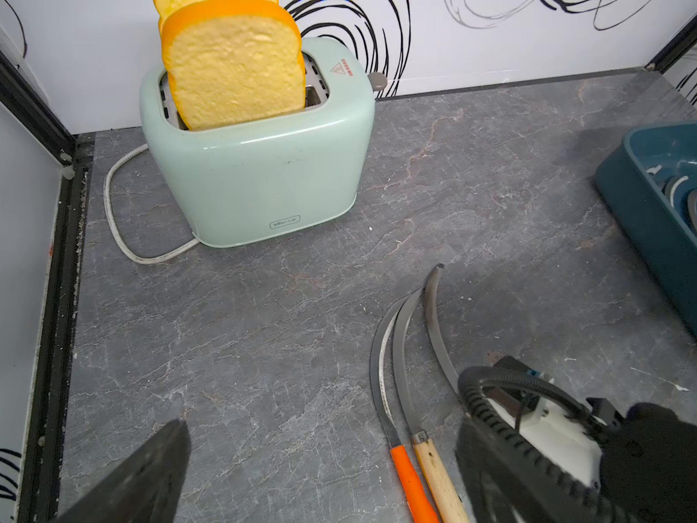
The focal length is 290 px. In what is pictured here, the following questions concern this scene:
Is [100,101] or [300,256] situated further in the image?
[100,101]

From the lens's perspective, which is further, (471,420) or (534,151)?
(534,151)

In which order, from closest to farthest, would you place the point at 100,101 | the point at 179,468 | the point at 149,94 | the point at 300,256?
the point at 179,468, the point at 149,94, the point at 300,256, the point at 100,101

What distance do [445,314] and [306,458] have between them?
0.226 metres

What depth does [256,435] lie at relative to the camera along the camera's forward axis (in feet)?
0.968

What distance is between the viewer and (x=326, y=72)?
0.956 ft

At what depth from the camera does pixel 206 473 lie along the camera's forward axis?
0.900 ft

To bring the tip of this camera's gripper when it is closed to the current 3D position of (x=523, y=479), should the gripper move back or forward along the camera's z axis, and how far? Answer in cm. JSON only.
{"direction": "back", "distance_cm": 2.3}

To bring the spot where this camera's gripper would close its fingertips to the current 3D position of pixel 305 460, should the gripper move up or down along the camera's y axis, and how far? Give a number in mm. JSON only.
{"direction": "down", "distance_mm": 139}

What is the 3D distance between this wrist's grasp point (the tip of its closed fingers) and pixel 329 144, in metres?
0.247

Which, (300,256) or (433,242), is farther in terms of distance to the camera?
(433,242)

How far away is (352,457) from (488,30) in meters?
0.654

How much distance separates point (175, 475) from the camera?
0.081 metres

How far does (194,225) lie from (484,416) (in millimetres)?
319

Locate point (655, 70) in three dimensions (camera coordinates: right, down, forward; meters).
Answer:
(0.653, -0.382, 0.693)

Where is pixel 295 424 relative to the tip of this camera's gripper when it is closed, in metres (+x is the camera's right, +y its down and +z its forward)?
(-0.049, 0.111, 0.211)

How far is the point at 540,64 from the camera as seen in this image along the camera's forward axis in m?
0.625

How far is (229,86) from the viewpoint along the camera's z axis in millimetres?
224

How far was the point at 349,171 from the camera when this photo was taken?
335 millimetres

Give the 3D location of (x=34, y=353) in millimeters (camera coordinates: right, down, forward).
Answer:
(-386, 106, 325)

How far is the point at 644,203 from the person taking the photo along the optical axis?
442 mm

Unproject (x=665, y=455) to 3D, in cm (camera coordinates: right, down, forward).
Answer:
(14.8, 8.5, 15.1)

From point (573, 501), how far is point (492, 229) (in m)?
0.428

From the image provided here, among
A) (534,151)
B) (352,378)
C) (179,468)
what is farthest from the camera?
(534,151)

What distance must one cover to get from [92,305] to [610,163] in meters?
0.736

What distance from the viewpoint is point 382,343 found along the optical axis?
0.355 m

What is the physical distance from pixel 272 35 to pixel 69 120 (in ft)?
1.443
